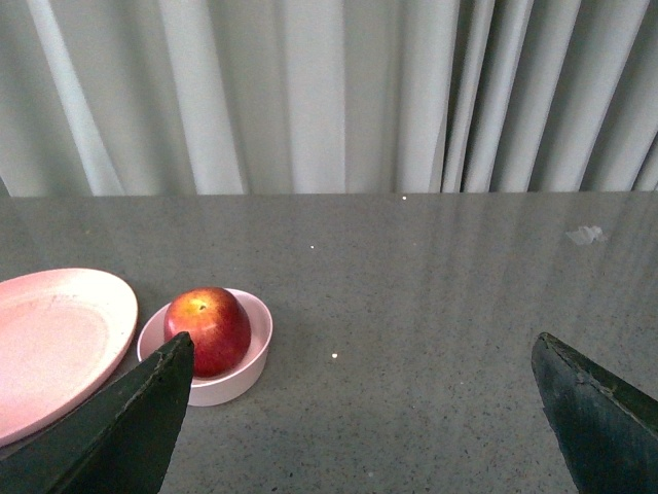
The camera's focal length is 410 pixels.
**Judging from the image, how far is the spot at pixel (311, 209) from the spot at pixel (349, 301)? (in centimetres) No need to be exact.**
approx 24 cm

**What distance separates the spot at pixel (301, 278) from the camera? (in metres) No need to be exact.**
Around 0.51 m.

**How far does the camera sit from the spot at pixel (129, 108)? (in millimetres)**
About 646 mm.

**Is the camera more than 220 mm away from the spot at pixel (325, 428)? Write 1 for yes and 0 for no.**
1

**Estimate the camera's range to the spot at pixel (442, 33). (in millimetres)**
Approximately 552 mm.

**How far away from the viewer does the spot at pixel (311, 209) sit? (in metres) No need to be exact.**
Depth: 0.67 m.

